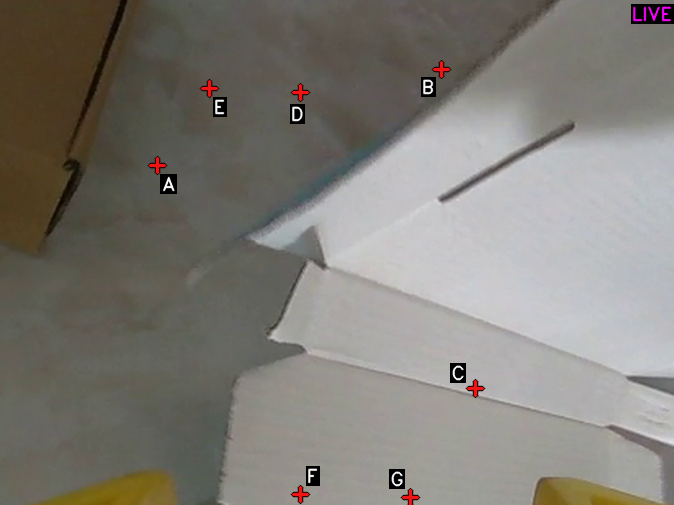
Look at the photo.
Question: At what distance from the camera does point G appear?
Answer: ~0.206 m.

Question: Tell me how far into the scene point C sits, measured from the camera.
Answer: ~0.237 m.

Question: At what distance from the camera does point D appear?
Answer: ~0.334 m.

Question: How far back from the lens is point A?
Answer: ~0.269 m.

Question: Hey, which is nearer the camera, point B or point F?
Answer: Point F.

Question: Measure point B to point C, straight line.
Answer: ~0.245 m.

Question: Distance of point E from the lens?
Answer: ~0.302 m.

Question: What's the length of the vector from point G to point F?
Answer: ~0.045 m.

